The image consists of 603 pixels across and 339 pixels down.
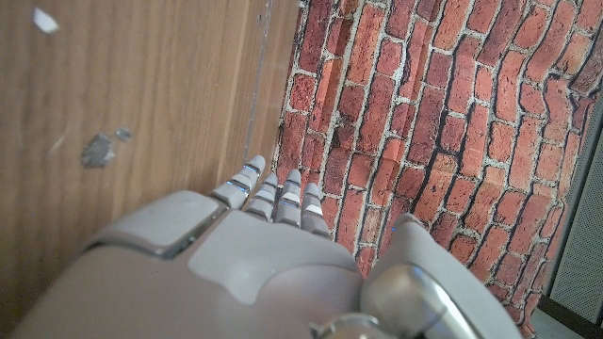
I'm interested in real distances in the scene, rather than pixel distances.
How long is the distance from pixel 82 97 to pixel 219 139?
0.13 m

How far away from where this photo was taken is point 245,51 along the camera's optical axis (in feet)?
0.73

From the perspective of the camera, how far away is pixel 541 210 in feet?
1.84

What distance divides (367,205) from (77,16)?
0.60 metres

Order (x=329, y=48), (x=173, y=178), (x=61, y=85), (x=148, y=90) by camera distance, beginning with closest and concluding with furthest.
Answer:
(x=61, y=85)
(x=148, y=90)
(x=173, y=178)
(x=329, y=48)

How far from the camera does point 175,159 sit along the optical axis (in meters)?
0.14

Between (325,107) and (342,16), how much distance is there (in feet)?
0.70

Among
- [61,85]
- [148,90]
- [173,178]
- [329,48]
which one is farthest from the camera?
[329,48]

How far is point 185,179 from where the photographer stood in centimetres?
15.6

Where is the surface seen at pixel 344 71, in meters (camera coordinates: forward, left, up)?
(0.546, -0.102, 0.255)

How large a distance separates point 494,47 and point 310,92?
498 mm

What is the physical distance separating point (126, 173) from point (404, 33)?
0.65 m

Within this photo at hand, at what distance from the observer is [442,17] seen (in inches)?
21.22

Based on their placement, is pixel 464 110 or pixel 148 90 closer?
pixel 148 90

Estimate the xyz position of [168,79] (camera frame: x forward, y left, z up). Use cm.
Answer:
(11.8, 7.8, 5.1)

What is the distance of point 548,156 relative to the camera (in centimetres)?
55.6

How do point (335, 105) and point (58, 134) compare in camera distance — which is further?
point (335, 105)

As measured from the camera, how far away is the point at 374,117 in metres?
0.56

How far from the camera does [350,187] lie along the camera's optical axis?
0.59m

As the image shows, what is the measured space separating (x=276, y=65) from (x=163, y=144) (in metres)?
0.32

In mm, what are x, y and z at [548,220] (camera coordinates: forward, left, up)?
(570, -663, -110)

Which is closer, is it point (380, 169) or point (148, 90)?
point (148, 90)

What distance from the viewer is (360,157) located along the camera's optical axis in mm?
577
